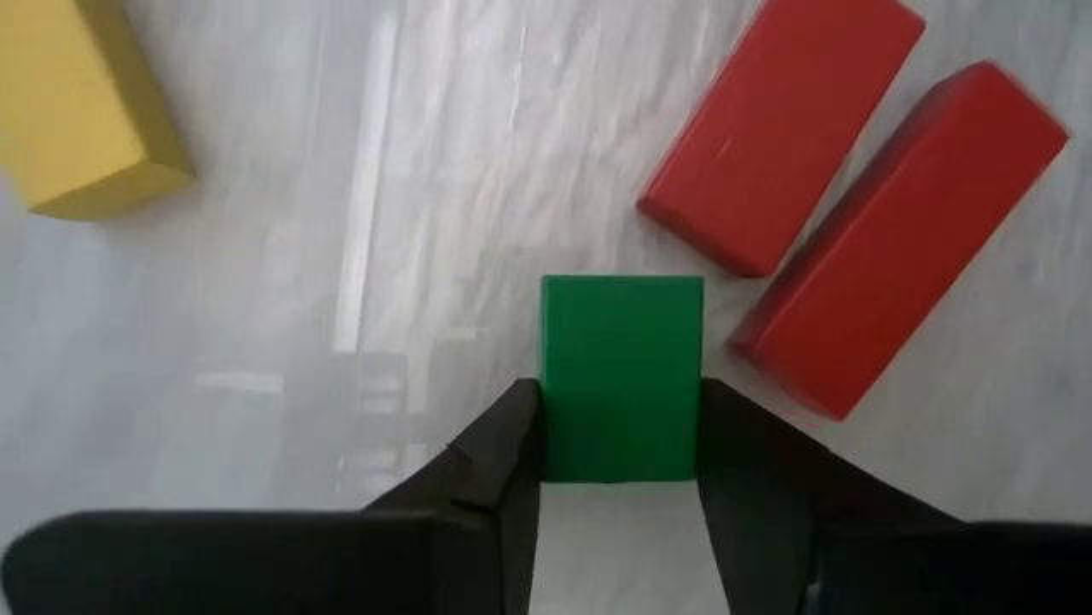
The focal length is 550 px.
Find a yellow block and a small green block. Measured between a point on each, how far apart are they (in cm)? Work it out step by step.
Yellow block: pixel (92, 154), depth ≈ 10.2 cm
Small green block: pixel (620, 344), depth ≈ 9.8 cm
Offset across the image ≈ 10.3 cm
Depth offset = 10.2 − 9.8 = 0.4 cm
Distance = √(offset across the image² + depth offset²) = √(10.3² + 0.4²) = 10.3 cm
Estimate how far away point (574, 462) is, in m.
0.097
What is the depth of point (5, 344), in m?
0.115
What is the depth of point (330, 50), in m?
0.118
